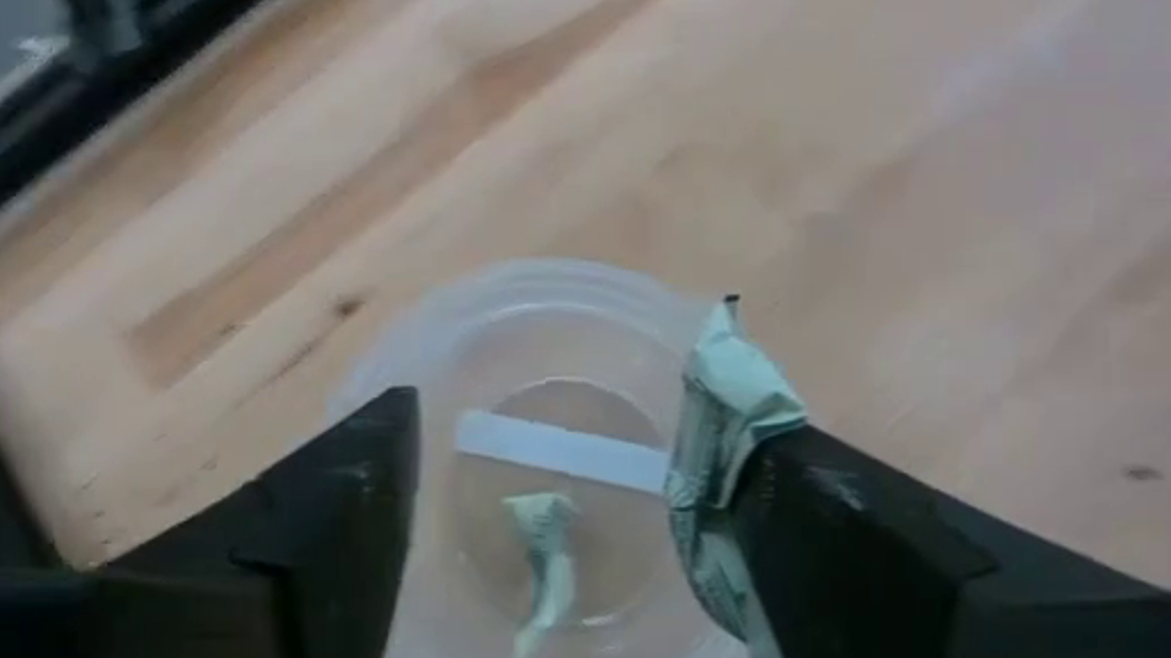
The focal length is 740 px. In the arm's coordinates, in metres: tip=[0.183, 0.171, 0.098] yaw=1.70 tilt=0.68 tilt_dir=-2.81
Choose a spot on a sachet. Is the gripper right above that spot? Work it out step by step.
Sachet: at (722, 458)
Spot straight below the gripper: (610, 486)
Error right in the picture ≈ 0.020 m
Error up in the picture ≈ -0.005 m, after correcting for the viewing angle (in raw pixels, the point is above the landing spot)
Picture right, in the arm's axes = (cos(yaw), sin(yaw)) = (cos(1.70), sin(1.70)) = (-0.129, 0.992)
Picture up, in the arm's axes = (-sin(yaw), cos(yaw)) = (-0.992, -0.129)
Move = error right × picture right + error up × picture up = 0.020 × (-0.129, 0.992) + (-0.005) × (-0.992, -0.129) = (0.002, 0.020) m
Target = tip + move = (0.183, 0.171) + (0.002, 0.020) = (0.185, 0.191) m
Length of the move = √(0.002² + 0.020²) = 0.02010 m
Lined up (within 0.02 m)? 0.02010 ≥ 0.02, so no
